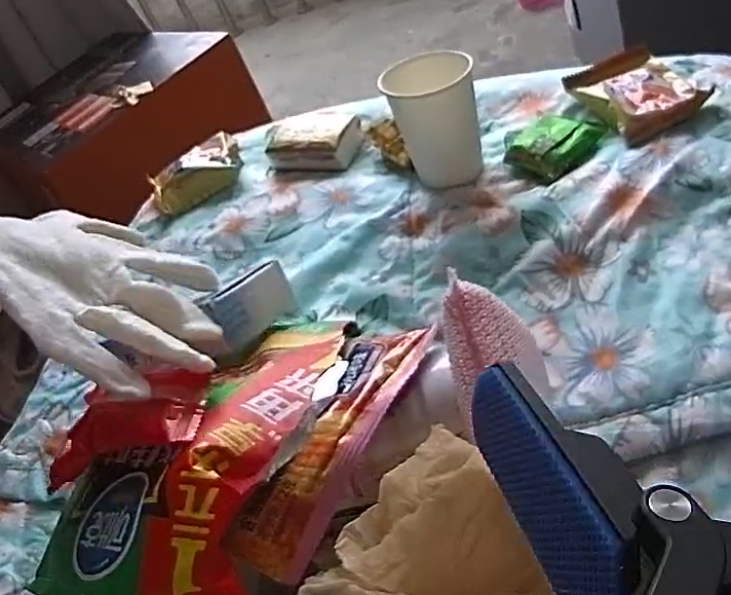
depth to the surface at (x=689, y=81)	18 inches
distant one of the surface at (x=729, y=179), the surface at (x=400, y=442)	The surface at (x=729, y=179)
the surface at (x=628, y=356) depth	13 inches
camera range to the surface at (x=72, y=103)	44 inches
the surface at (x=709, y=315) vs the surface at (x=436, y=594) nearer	The surface at (x=436, y=594)
